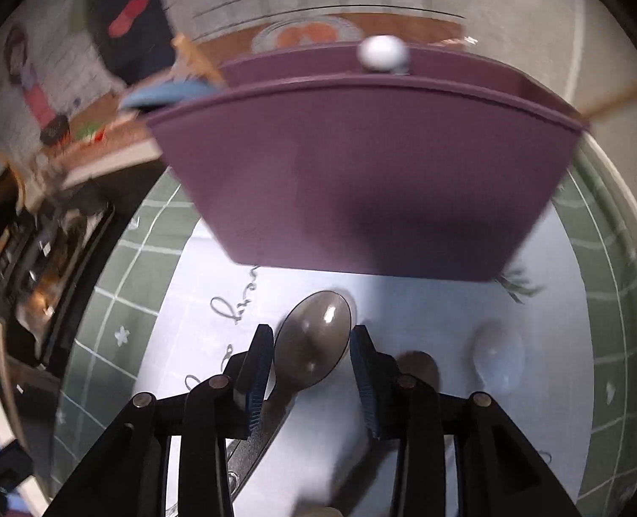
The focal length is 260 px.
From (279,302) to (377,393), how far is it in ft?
0.272

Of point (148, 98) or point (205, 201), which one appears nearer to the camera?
point (148, 98)

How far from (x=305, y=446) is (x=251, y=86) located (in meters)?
0.146

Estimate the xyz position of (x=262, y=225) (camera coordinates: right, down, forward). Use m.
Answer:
(-0.027, -0.016, 0.124)

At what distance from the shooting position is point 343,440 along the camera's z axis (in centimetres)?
9.9

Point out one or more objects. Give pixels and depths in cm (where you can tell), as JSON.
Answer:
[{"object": "metal spoon", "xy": [314, 342], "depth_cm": 12.1}, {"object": "clear plastic spoon", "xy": [498, 359]}, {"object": "white mat", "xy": [418, 308], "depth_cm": 13.0}, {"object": "purple holder", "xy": [367, 181], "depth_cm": 9.1}]

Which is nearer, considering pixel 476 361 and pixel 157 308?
pixel 476 361

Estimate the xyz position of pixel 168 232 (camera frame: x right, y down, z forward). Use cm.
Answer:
(-12.1, -2.2, 18.6)

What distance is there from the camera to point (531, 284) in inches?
4.89

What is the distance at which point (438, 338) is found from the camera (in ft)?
0.392

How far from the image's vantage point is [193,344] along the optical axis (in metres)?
0.135

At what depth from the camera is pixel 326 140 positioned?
0.257ft

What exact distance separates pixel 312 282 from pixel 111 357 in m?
0.154

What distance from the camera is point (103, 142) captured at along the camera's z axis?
0.328 meters

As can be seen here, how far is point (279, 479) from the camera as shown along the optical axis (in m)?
0.090

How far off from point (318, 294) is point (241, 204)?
0.191ft

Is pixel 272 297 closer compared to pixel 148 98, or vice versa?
pixel 148 98

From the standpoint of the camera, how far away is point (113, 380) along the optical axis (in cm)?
12.2
